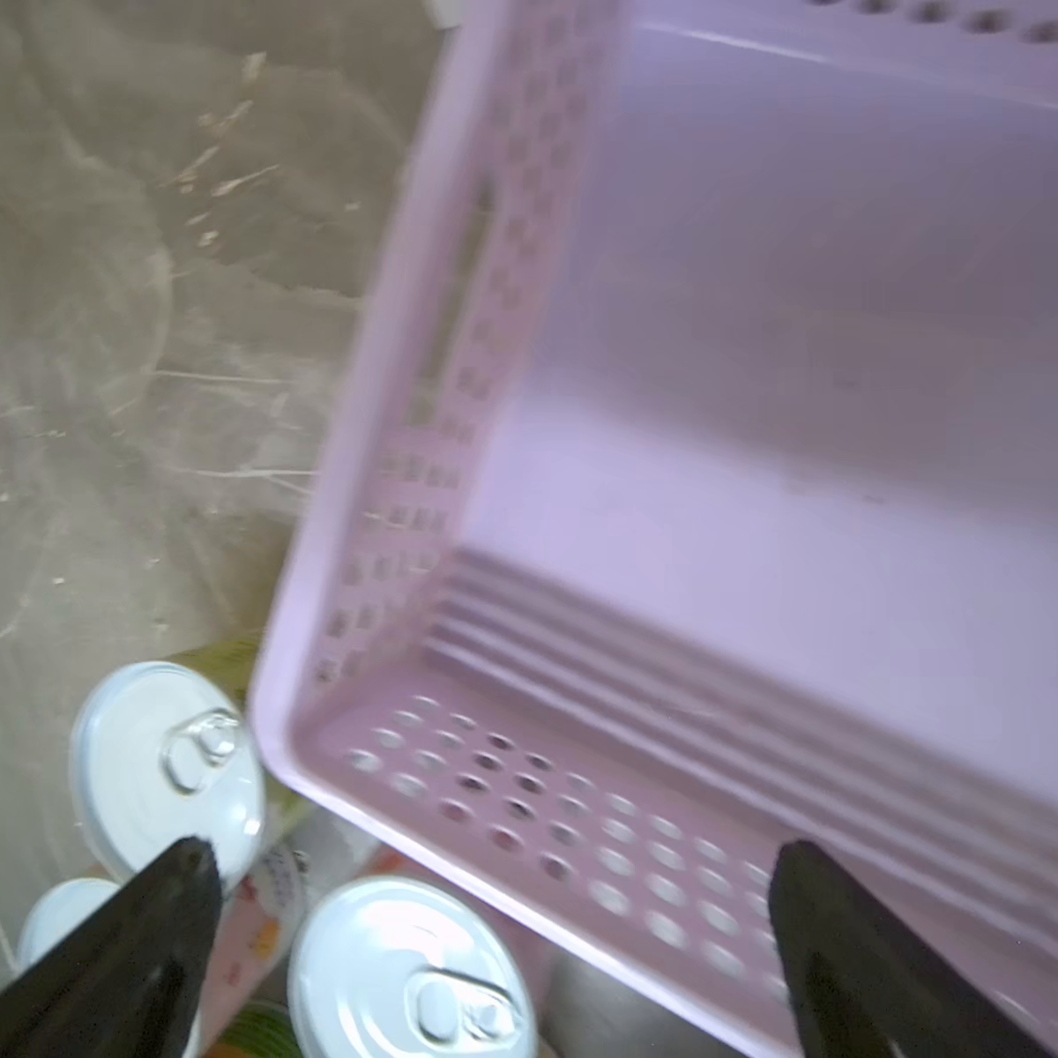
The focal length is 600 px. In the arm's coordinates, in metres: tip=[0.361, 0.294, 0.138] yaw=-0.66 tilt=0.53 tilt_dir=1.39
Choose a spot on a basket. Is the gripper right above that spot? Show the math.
Basket: at (810, 516)
Going straight down, the gripper lands at: (578, 680)
Error right in the picture ≈ 0.075 m
Error up in the picture ≈ 0.056 m
Picture right, in the arm's axes = (cos(yaw), sin(yaw)) = (cos(-0.66), sin(-0.66)) = (0.790, -0.613)
Picture up, in the arm's axes = (-sin(yaw), cos(yaw)) = (0.613, 0.790)
Move = error right * picture right + error up * picture up = 0.075 * (0.790, -0.613) + 0.056 * (0.613, 0.790) = (0.094, -0.002) m
Goal = tip + move = (0.361, 0.294) + (0.094, -0.002) = (0.455, 0.292) m
Distance to move = sqrt(0.094^2 + (-0.002)^2) = 0.094 m
Lined up (within 0.02 m)? 0.094 >= 0.02, so no
